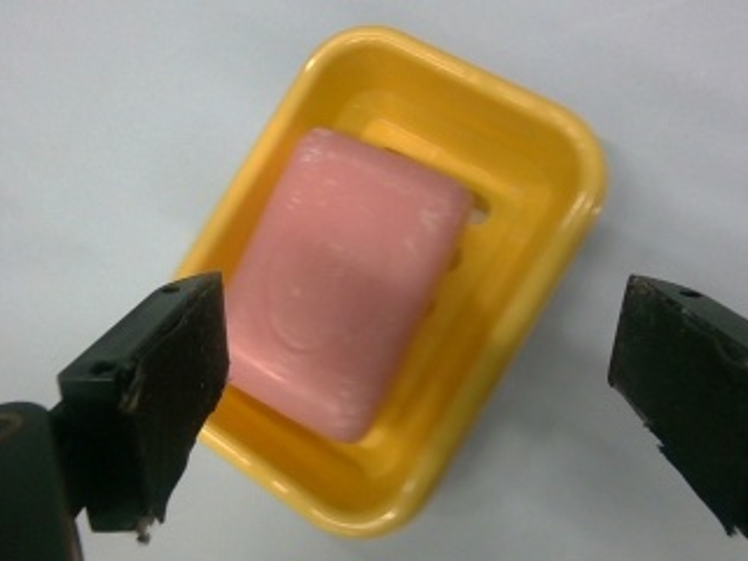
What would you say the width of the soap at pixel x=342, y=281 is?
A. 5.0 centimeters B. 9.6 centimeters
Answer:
A
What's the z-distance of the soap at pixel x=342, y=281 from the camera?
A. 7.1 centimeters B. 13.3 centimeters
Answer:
B
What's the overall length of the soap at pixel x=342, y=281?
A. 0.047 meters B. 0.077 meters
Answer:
B
